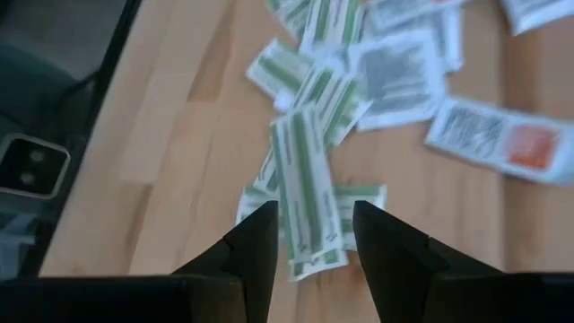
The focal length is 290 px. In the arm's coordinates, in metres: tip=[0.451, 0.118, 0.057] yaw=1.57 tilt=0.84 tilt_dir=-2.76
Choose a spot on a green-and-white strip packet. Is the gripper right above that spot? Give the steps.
Green-and-white strip packet: at (311, 222)
Going straight down, the gripper lands at: (351, 233)
Offset right in the image ≈ -0.022 m
Offset up in the image ≈ 0.007 m
Image right, in the arm's axes = (cos(yaw), sin(yaw)) = (cos(1.57), sin(1.57)) = (0.001, 1.000)
Image up, in the arm's axes = (-sin(yaw), cos(yaw)) = (-1.000, 0.001)
Move = offset right · image right + offset up · image up = -0.022 · (0.001, 1.000) + 0.007 · (-1.000, 0.001) = (-0.007, -0.022) m
Goal = tip + move = (0.451, 0.118) + (-0.007, -0.022) = (0.444, 0.096) m
Length of the move = √((-0.007)² + (-0.022)²) = 0.023 m
Lined up (within 0.02 m)? 0.023 ≥ 0.02, so no
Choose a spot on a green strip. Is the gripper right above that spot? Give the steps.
Green strip: at (306, 175)
Going straight down, the gripper lands at: (351, 233)
Offset right in the image ≈ -0.023 m
Offset up in the image ≈ 0.036 m
Image right, in the arm's axes = (cos(yaw), sin(yaw)) = (cos(1.57), sin(1.57)) = (0.001, 1.000)
Image up, in the arm's axes = (-sin(yaw), cos(yaw)) = (-1.000, 0.001)
Move = offset right · image right + offset up · image up = -0.023 · (0.001, 1.000) + 0.036 · (-1.000, 0.001) = (-0.036, -0.023) m
Goal = tip + move = (0.451, 0.118) + (-0.036, -0.023) = (0.415, 0.095) m
Length of the move = √((-0.036)² + (-0.023)²) = 0.043 m
Lined up (within 0.02 m)? 0.043 ≥ 0.02, so no
